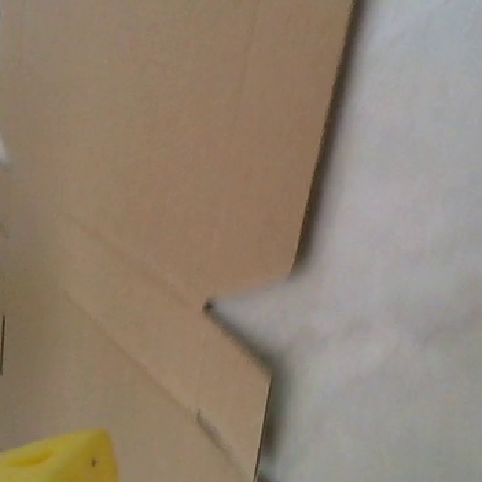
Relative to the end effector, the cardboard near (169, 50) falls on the left.
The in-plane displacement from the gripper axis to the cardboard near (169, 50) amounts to 5.1 cm left and 5.2 cm up.
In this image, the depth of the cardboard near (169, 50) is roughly 19.0 cm.
